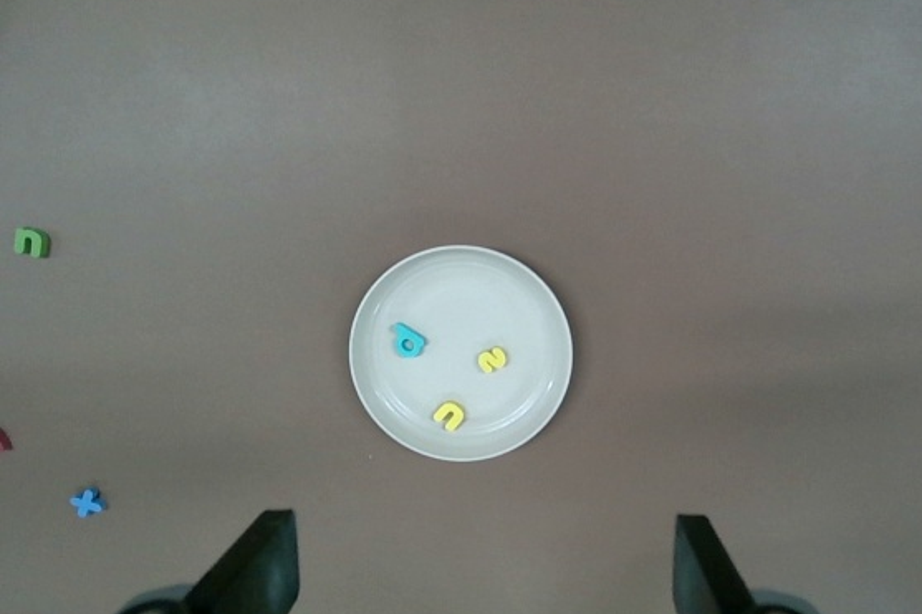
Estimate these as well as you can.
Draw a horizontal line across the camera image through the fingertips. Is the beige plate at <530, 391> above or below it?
above
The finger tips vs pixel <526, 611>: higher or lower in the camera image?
higher
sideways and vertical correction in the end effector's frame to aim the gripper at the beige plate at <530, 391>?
1.2 centimeters to the right / 7.8 centimeters down
